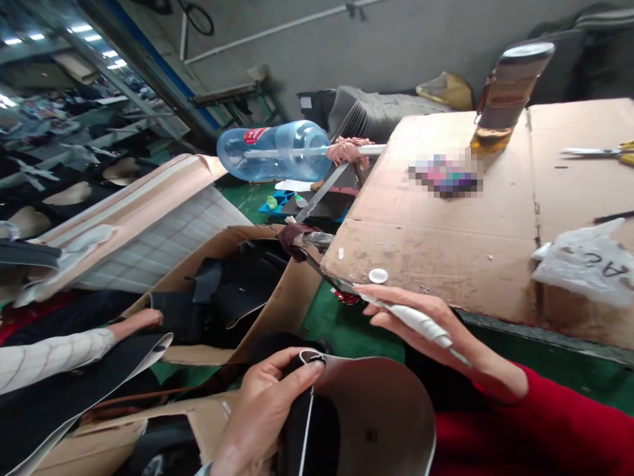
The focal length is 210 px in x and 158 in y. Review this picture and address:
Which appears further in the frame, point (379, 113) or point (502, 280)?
point (379, 113)

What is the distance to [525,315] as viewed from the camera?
0.829 feet

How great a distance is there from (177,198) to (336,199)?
2.534 ft

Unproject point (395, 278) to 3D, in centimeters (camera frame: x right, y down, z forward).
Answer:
(13.3, 9.0, 34.2)

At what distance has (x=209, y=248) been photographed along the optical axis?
1.056 meters

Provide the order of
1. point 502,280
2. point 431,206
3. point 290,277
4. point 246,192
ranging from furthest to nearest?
point 246,192 → point 290,277 → point 431,206 → point 502,280

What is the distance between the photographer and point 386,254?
37.2cm

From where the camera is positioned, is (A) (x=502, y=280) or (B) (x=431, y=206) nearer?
(A) (x=502, y=280)

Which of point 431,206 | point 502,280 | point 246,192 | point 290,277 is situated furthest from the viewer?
point 246,192

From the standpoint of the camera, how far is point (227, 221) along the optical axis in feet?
3.954

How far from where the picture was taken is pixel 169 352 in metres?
0.799

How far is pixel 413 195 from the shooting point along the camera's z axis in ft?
1.435

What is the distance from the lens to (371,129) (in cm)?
83.7

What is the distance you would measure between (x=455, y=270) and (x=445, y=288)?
44 millimetres

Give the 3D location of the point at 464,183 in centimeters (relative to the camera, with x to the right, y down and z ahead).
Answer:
(31.2, -15.1, 40.6)

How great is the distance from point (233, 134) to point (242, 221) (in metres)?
0.616

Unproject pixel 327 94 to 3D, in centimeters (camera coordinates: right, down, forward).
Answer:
(7.6, -127.8, 140.0)

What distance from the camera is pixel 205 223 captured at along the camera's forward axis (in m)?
1.135

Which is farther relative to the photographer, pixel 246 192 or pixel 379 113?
pixel 246 192

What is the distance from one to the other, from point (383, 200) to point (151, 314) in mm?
845

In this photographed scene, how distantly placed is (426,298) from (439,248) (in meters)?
0.166

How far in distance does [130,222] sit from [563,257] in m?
1.308

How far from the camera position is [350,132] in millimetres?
866
